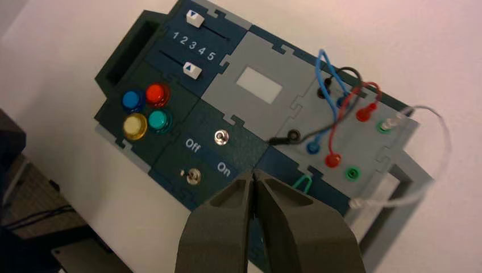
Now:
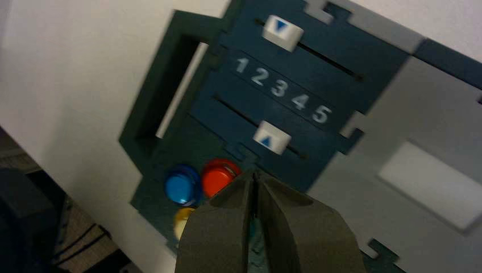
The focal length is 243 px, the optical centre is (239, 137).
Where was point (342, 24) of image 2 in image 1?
[221, 18]
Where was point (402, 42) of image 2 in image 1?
[245, 25]
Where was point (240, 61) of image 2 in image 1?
[175, 33]
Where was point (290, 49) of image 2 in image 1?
[197, 26]
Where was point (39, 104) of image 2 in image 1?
[18, 84]
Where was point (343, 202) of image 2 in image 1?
[220, 98]
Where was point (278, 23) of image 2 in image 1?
[192, 12]
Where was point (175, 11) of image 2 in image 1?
[144, 11]
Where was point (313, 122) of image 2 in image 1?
[207, 60]
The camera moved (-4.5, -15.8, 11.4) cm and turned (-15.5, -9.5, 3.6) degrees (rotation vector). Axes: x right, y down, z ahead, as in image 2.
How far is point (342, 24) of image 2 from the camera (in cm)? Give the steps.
Match in image 1: (221, 18)
Lens distortion: small
Corrected for the turn = (221, 18) rotated by (15.5, 9.5, -3.6) degrees = (251, -78)
Shift in y = -78 − 24 = -102 px
Pixels from centre = -78 − 137 = -215 px
Depth = (focal length × move down − pixels from centre × move ahead) / shift = (243 × (-15.8) − (-215) × 11.4) / (-102) = (-3839.4 − (-2451)) / (-102) = -1388.4 / (-102) = 13.6 cm
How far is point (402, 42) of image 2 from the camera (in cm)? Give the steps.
Match in image 1: (245, 25)
Lens distortion: small
Corrected for the turn = (245, 25) rotated by (15.5, 9.5, -3.6) degrees = (280, -73)
Shift in x = 280 − 402 = -122 px
Pixels from centre = 280 − 239 = 41 px
Depth = (focal length × move right − pixels from centre × move ahead) / shift = (243 × (-4.5) − 41 × 11.4) / (-122) = (-1093.5 − 467.4) / (-122) = -1560.9 / (-122) = 12.8 cm
